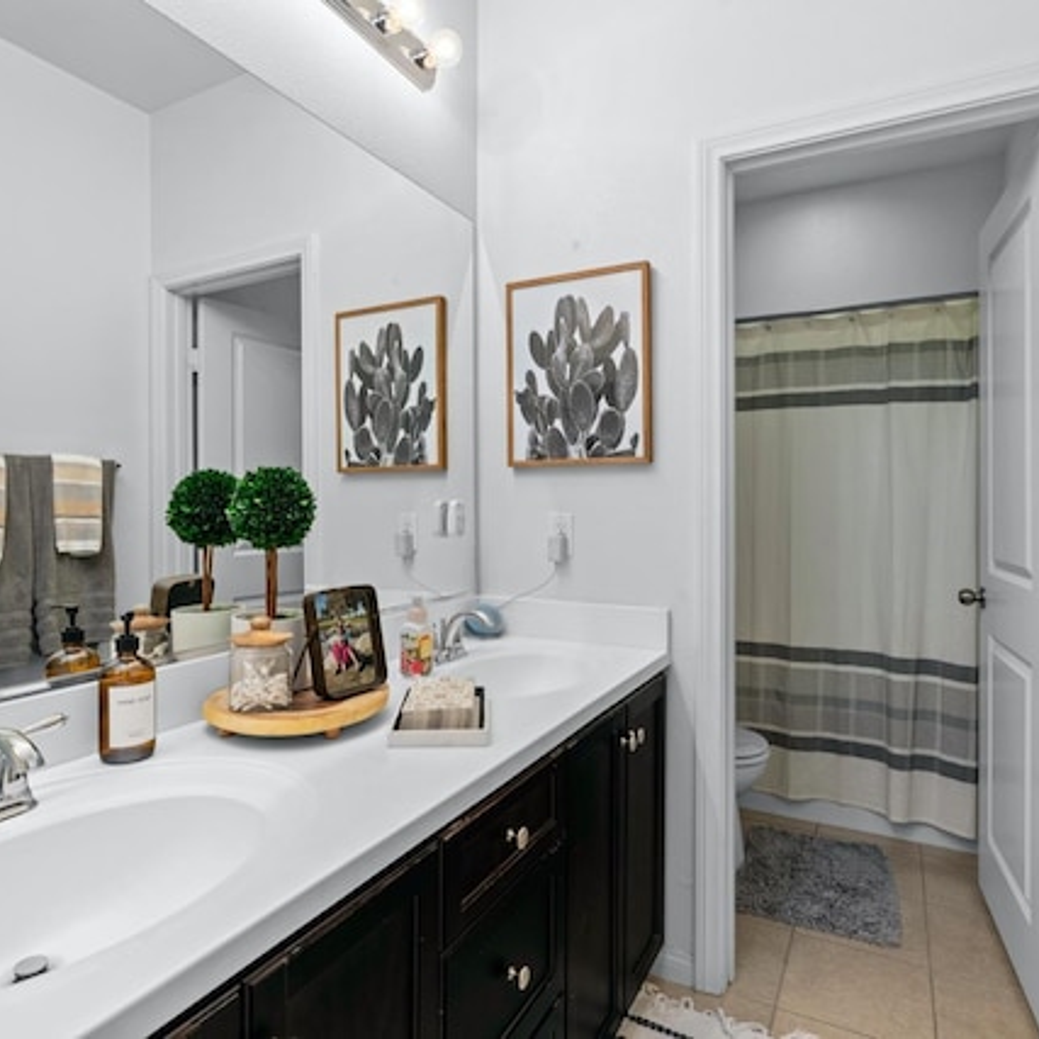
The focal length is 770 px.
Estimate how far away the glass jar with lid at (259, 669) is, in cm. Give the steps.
Opposite edges: (259, 614), (259, 712)
True size ~ 15.9 cm
Apparent size = 712 - 614 = 98 px
Depth = focal length * true size / apparent size = 770 * 15.9 / 98 = 124.9 cm
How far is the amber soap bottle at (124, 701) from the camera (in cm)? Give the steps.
Opposite edges: (125, 620), (125, 764)
True size ~ 21.0 cm
Apparent size = 764 - 620 = 144 px
Depth = focal length * true size / apparent size = 770 * 21.0 / 144 = 112.3 cm
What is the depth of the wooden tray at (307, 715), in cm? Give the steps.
Opposite edges: (201, 711), (386, 707)
True size ~ 29.1 cm
Apparent size = sqrt((386 - 201)**2 + (711 - 707)**2) = 185 px
Depth = focal length * true size / apparent size = 770 * 29.1 / 185 = 121.1 cm
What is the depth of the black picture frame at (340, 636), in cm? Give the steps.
Opposite edges: (343, 585), (343, 699)
True size ~ 19.9 cm
Apparent size = 699 - 585 = 114 px
Depth = focal length * true size / apparent size = 770 * 19.9 / 114 = 134.4 cm
